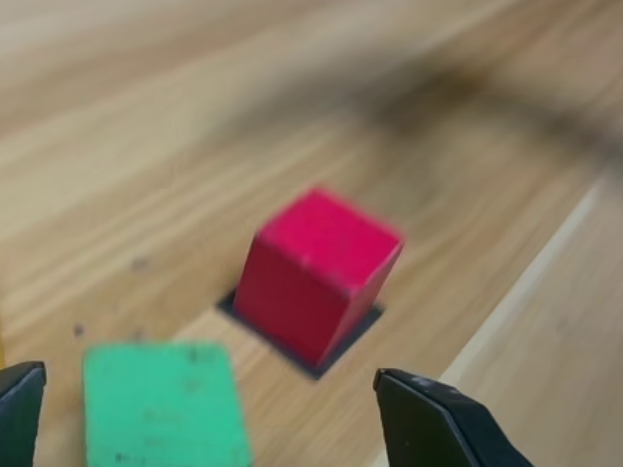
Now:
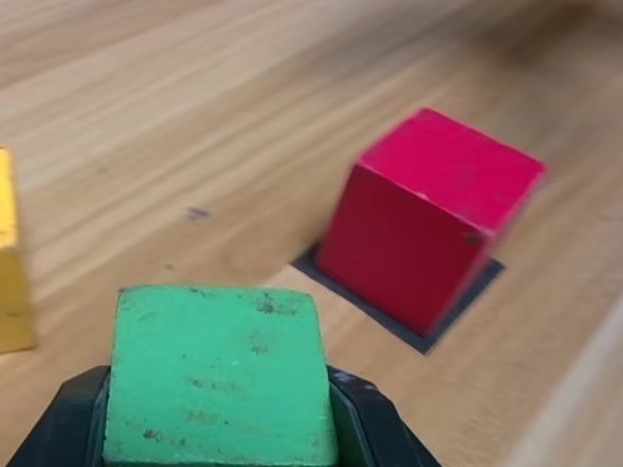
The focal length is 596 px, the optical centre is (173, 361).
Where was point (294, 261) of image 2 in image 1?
[216, 303]
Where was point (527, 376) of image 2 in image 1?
hidden
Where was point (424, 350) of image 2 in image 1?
[314, 379]
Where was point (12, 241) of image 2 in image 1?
out of view
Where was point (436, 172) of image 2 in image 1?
[319, 242]
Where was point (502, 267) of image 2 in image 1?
[383, 310]
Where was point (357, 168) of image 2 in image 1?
[255, 240]
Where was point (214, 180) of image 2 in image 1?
[154, 235]
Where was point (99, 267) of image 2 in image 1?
[56, 308]
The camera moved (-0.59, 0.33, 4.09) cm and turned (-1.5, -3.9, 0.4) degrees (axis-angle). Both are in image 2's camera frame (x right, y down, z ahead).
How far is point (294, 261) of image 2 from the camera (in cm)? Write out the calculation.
Match in image 1: (216, 303)
Lens distortion: small
Corrected for the turn = (216, 303) rotated by (1.5, 3.9, -0.4) degrees = (257, 286)
Disparity in x = 257 - 294 = -37 px
Pixels from centre = 257 - 173 = 84 px
Depth = (focal length * move right - pixels from centre * move ahead) / disparity = (596 * (-0.59) - 84 * 4.09) / (-37) = (-351.64 - 343.56) / (-37) = -695.2 / (-37) = 18.8 cm
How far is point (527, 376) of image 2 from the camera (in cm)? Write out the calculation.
Match in image 1: hidden, so can't triangulate
Depth by eye: about 15.9 cm
